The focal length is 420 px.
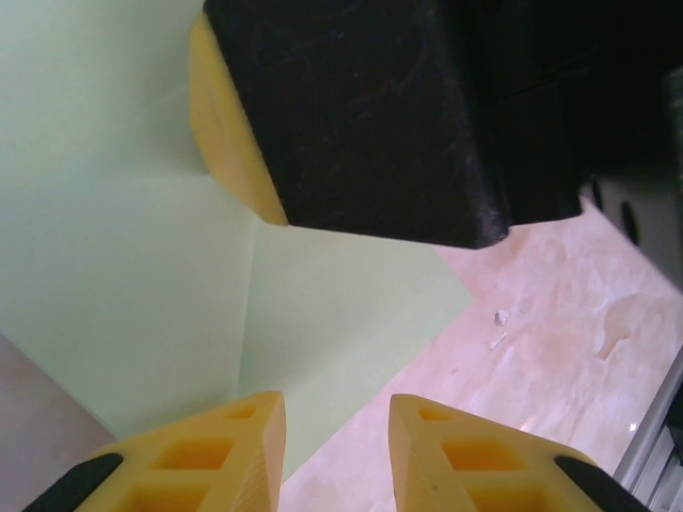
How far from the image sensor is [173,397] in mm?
103

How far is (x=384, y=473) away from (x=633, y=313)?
181 millimetres

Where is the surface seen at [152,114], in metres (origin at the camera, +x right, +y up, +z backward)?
(-0.042, 0.033, -0.096)

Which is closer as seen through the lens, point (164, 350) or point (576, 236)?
point (164, 350)

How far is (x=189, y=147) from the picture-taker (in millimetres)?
101

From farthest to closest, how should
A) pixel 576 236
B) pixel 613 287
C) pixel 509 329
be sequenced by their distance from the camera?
1. pixel 613 287
2. pixel 576 236
3. pixel 509 329

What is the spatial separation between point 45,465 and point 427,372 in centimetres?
11.3

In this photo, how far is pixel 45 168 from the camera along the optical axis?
8.6 cm

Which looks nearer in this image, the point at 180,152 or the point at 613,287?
the point at 180,152

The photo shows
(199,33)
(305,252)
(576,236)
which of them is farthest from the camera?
(576,236)

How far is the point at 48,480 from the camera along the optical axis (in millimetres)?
90

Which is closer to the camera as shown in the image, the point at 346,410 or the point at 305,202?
the point at 305,202

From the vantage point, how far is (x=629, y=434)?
0.242m

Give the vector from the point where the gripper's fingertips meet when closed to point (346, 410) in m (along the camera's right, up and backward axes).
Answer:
(0.003, -0.013, -0.038)

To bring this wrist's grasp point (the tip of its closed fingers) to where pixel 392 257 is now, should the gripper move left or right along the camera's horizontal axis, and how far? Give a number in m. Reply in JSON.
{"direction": "right", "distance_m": 0.018}

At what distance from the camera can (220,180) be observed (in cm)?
9.8

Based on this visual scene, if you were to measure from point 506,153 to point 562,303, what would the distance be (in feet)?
0.536

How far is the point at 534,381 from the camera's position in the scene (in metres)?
0.186

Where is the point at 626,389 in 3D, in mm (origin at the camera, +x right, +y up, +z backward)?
(167, -74, -237)

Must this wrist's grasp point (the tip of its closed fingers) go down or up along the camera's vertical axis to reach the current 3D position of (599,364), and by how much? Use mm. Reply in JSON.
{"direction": "down", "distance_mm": 20}

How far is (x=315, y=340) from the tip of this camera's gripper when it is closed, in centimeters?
3.2

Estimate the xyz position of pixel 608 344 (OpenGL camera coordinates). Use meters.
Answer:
(0.145, -0.045, -0.220)

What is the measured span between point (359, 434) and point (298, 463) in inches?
0.88

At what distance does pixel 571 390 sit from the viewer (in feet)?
0.668

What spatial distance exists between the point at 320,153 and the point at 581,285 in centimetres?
18.6

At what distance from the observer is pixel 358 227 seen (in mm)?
65

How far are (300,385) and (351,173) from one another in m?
0.079
